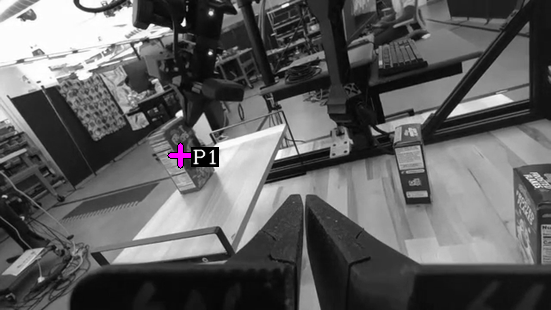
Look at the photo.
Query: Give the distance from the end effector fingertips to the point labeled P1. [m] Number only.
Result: 0.410
